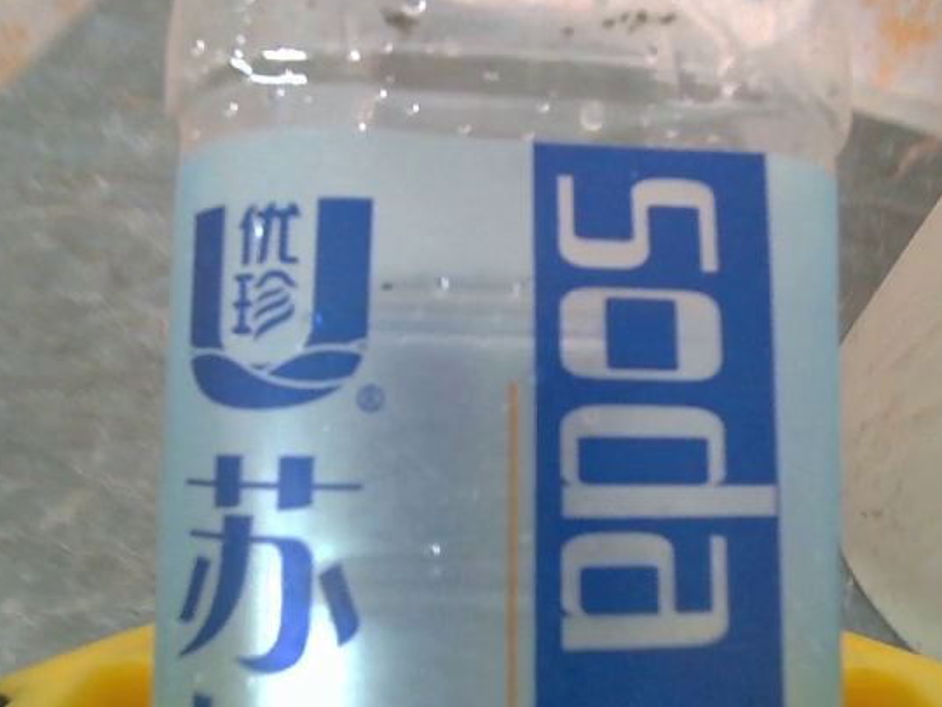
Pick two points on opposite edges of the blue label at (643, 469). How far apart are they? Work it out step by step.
Actual size ≈ 1.6 cm
Endpoints: (538, 469), (777, 469)
Size in the image = 777 − 538 = 239 px
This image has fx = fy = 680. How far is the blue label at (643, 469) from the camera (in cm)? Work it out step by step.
Distance = focal length × actual size / size in the image = 680 × 1.6 / 239 = 4.6 cm
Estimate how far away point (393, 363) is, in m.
0.046
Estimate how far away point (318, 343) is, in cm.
4.7
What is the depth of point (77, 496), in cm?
32.4
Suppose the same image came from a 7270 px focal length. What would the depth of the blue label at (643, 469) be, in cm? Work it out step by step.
Distance = focal length × actual size / size in the image = 7270 × 1.6 / 239 = 48.7 cm
